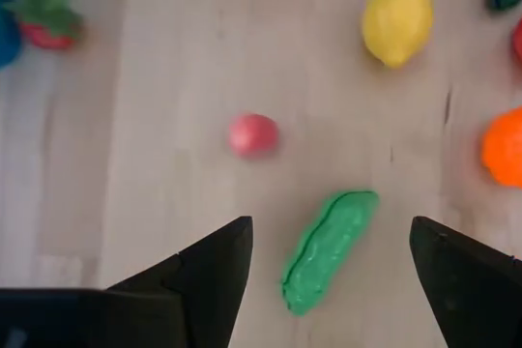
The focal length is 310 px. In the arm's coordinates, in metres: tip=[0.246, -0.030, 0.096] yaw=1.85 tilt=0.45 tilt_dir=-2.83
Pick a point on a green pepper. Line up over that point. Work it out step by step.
Green pepper: pixel (330, 236)
Where the gripper would land: (314, 221)
Offset right in the image ≈ 0.008 m
Offset up in the image ≈ -0.009 m
Image right, in the arm's axes = (cos(yaw), sin(yaw)) = (cos(1.85), sin(1.85)) = (-0.276, 0.961)
Image up, in the arm's axes = (-sin(yaw), cos(yaw)) = (-0.961, -0.276)
Move = offset right · image right + offset up · image up = 0.008 · (-0.276, 0.961) + (-0.009) · (-0.961, -0.276) = (0.006, 0.010) m
New position = tip + move = (0.246, -0.030) + (0.006, 0.010) = (0.252, -0.020) m
Distance to move = √(0.006² + 0.010²) = 0.012 m
Lined up before the move (within 0.02 m)? 0.012 < 0.02, so yes
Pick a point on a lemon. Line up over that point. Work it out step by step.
Lemon: pixel (396, 20)
Where the gripper would land: (314, 221)
Offset right in the image ≈ 0.048 m
Offset up in the image ≈ 0.117 m
Image right, in the arm's axes = (cos(yaw), sin(yaw)) = (cos(1.85), sin(1.85)) = (-0.276, 0.961)
Image up, in the arm's axes = (-sin(yaw), cos(yaw)) = (-0.961, -0.276)
Move = offset right · image right + offset up · image up = 0.048 · (-0.276, 0.961) + 0.117 · (-0.961, -0.276) = (-0.126, 0.014) m
New position = tip + move = (0.246, -0.030) + (-0.126, 0.014) = (0.120, -0.016) m
Distance to move = √((-0.126)² + 0.014²) = 0.127 m
Lined up before the move (within 0.02 m)? 0.127 ≥ 0.02, so no
